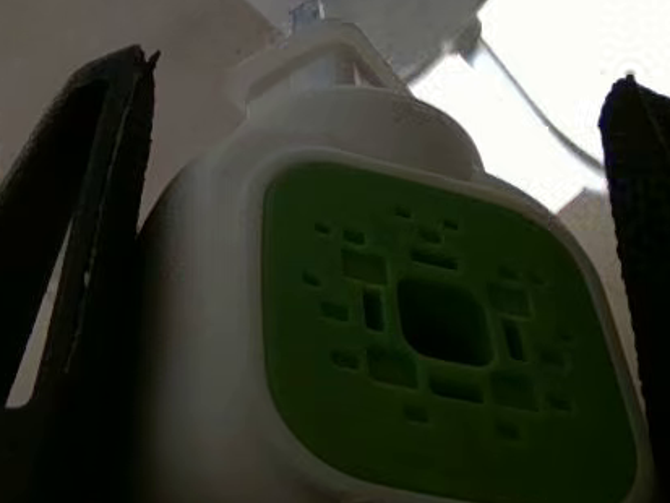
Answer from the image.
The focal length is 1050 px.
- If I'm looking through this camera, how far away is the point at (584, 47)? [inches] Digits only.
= 10.8
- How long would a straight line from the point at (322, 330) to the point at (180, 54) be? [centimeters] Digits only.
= 18.4
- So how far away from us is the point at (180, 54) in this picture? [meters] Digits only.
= 0.256
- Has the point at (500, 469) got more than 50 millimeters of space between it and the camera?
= yes
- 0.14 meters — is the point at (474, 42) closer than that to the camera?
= no
